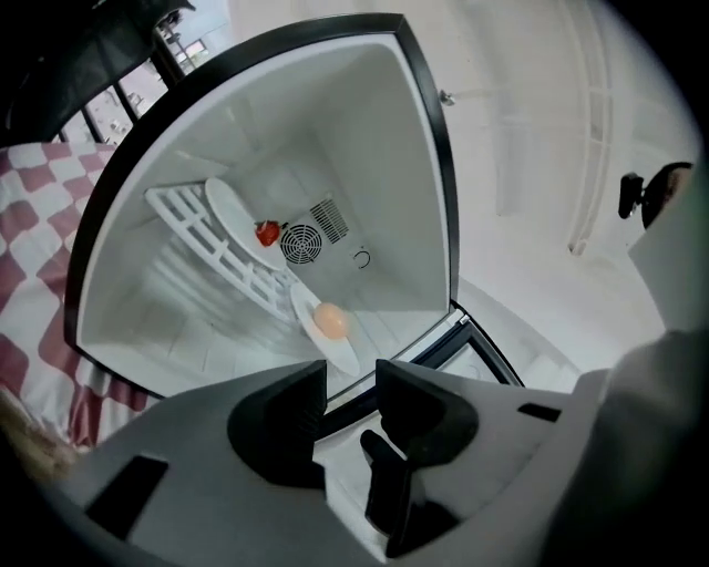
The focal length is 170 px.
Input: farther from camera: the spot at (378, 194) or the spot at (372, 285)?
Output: That would be the spot at (372, 285).
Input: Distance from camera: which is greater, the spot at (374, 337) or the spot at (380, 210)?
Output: The spot at (374, 337) is deeper.
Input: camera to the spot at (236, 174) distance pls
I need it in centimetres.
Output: Roughly 19.6 centimeters from the viewpoint.
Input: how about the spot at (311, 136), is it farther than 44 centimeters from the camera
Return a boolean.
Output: false
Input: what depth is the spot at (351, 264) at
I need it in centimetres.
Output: Roughly 38.9 centimeters.
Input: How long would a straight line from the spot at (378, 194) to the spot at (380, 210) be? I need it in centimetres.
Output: Approximately 3.2 centimeters.
